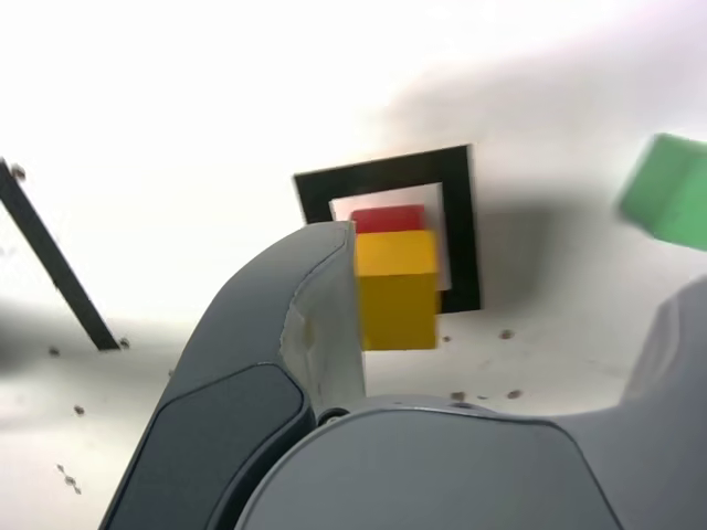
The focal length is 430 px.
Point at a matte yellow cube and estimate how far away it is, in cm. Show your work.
Pixel: (396, 262)
Edge pixels: (395, 232), (401, 349)
Size in pixels = sqrt((401 - 395)**2 + (349 - 232)**2) = 117 px
True size ~ 5.5 cm
Depth = focal length * true size / size in pixels = 430 * 5.5 / 117 = 20.2 cm
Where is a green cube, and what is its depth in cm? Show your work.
Pixel: (664, 199)
Edge pixels: (660, 238), (685, 140)
Size in pixels = sqrt((685 - 660)**2 + (238 - 140)**2) = 101 px
True size ~ 4.8 cm
Depth = focal length * true size / size in pixels = 430 * 4.8 / 101 = 20.4 cm
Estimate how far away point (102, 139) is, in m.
0.24
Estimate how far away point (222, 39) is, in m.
0.21
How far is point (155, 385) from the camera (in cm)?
34.4
